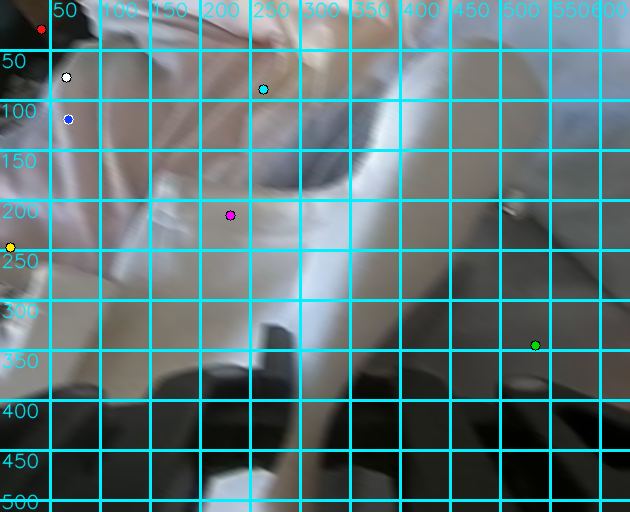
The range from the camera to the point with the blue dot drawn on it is 457 millimetres.
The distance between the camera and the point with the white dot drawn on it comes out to 518 millimetres.
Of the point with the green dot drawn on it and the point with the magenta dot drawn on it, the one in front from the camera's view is the point with the green dot drawn on it.
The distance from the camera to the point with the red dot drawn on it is 1363 millimetres.
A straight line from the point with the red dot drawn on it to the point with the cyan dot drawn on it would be 1204 millimetres long.
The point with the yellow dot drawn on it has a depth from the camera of 410 millimetres.
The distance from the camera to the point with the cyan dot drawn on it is 381 millimetres.
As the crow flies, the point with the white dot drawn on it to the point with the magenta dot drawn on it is 310 millimetres.
